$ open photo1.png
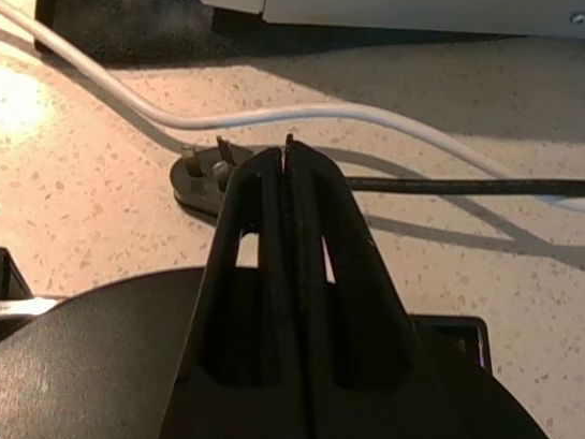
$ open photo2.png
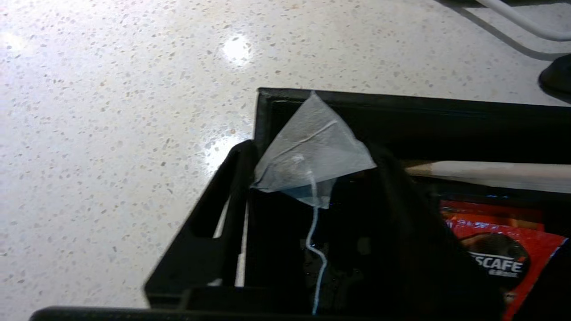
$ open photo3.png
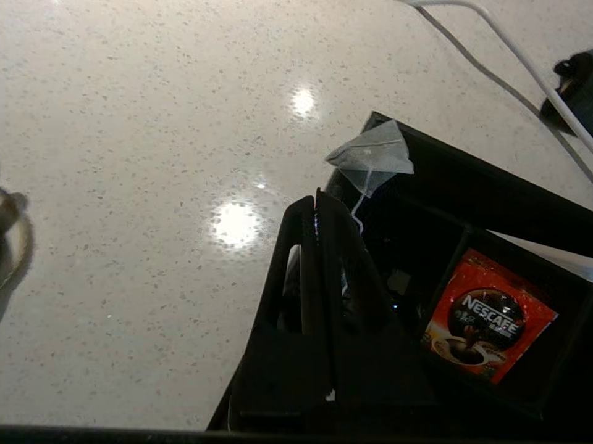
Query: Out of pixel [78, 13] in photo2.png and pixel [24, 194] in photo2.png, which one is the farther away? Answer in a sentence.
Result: I'd go with pixel [78, 13] in photo2.png.
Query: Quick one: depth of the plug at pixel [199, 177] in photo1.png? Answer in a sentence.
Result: It's 12.4 inches away.
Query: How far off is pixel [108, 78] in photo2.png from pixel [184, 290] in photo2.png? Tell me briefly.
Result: About 9.0 inches, straight-line.
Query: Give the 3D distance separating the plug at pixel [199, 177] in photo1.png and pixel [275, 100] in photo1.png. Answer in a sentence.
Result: My estimate is 2.5 inches.
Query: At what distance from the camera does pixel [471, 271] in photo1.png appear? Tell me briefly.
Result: Somewhere near 12.9 inches.
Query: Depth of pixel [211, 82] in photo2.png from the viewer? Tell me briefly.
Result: 9.0 inches or so.
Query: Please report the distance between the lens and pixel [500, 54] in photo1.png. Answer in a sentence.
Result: That's 14.8 inches.
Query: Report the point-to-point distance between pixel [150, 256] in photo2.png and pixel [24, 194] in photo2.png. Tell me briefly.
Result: Estimated: 4.3 inches.
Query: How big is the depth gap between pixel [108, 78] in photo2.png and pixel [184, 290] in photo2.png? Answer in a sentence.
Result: The gap is 6.7 inches.
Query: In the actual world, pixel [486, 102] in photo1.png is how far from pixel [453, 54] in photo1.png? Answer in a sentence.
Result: They're about 1.3 inches apart.
